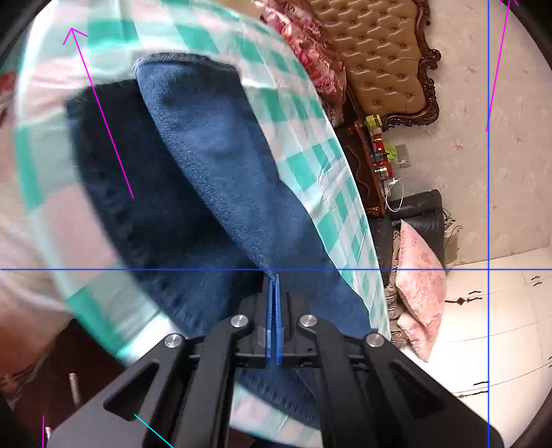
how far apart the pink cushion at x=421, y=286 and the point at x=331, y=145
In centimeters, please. approximately 89 cm
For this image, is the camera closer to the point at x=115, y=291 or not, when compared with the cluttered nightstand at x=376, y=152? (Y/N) Y
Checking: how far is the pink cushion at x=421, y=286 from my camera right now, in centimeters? approximately 88 cm
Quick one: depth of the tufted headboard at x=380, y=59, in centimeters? approximately 92 cm
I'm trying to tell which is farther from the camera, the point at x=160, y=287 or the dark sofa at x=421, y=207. the dark sofa at x=421, y=207
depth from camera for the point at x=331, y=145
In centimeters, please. approximately 48 cm
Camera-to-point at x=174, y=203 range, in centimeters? approximately 12 cm
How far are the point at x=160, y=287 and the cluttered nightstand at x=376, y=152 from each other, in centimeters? approximately 136 cm
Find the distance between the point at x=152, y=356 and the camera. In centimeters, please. approximately 5 cm
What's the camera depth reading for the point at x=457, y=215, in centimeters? approximately 125 cm
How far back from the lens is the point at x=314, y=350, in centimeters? approximately 6 cm
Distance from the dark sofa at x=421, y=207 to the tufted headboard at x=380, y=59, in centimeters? approximately 105 cm
